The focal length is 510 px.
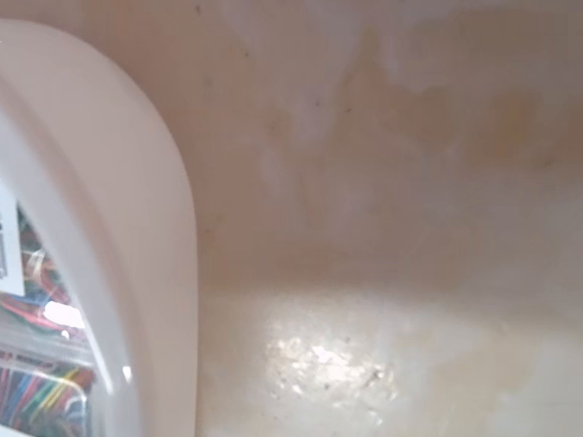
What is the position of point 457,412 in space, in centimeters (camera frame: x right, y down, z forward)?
(3.5, 4.1, 12.7)

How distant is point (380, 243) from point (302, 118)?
0.096ft

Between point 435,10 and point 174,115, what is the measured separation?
51 mm

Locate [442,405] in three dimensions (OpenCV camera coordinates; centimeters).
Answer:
(3.2, 3.9, 12.7)

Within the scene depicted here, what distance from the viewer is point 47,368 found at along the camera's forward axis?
11.3cm

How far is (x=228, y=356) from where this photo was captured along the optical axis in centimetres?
13.0

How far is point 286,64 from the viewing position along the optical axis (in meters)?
0.108

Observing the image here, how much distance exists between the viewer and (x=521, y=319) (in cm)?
11.8

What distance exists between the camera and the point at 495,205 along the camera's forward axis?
0.112m

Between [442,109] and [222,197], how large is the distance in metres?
0.044

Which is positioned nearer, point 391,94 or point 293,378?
point 391,94

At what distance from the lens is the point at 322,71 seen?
4.24 inches

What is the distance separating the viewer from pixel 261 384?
0.131 meters

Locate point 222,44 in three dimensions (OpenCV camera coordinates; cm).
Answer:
(-1.5, -3.3, 10.8)

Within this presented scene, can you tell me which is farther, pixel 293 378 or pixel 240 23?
pixel 293 378

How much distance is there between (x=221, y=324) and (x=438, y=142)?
0.194 ft

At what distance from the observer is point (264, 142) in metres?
0.113

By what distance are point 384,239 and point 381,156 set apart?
1.6 centimetres

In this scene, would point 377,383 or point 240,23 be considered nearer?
point 240,23

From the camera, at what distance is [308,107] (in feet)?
0.360

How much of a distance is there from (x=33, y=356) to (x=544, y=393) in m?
0.113
